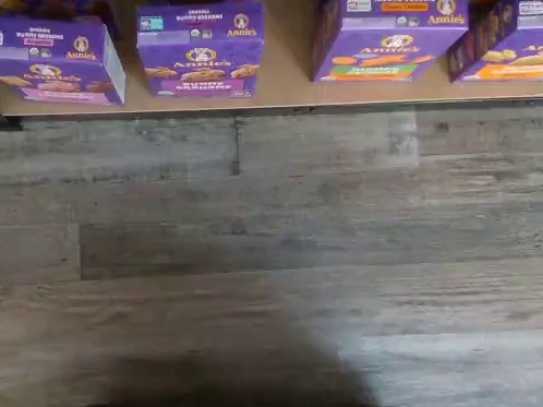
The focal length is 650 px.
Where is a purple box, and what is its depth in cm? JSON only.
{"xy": [386, 27], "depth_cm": 70.8}
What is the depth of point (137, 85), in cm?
91.1
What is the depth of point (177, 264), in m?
0.955
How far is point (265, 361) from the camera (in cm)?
93.9
